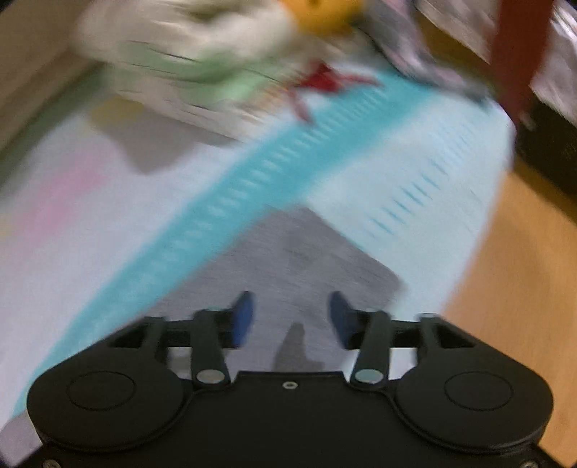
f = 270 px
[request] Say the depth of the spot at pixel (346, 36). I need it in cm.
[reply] Approx. 37.7 centimeters
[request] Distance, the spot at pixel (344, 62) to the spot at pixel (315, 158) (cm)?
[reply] Approx. 24.4 centimeters
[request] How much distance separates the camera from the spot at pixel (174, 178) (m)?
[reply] Approx. 0.317 meters
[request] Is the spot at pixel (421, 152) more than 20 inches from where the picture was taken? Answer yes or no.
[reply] No
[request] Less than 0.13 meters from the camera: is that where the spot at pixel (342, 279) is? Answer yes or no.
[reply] No
